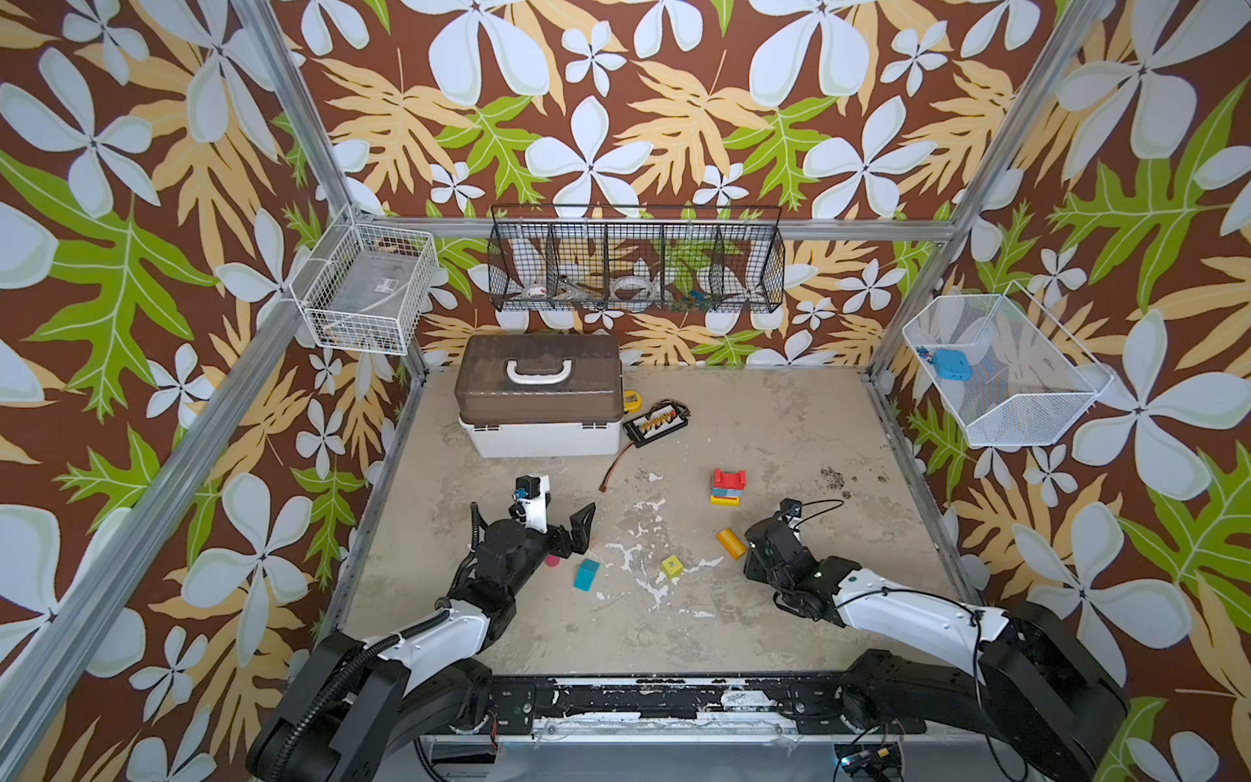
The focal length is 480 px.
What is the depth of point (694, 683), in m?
0.786
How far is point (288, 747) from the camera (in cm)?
38.5
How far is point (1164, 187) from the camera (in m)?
0.593
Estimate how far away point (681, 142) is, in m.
0.837
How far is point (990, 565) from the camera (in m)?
0.884
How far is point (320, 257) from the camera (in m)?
0.835
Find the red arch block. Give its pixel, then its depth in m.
(721, 479), 0.951 m
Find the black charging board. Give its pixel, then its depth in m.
(666, 416), 1.110 m
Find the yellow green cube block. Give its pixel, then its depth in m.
(672, 565), 0.876 m
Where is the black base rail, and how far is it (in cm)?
(748, 702), 76.4 cm
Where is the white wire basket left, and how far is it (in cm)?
(366, 287), 87.3 cm
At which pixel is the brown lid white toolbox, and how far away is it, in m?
(544, 397), 0.891 m
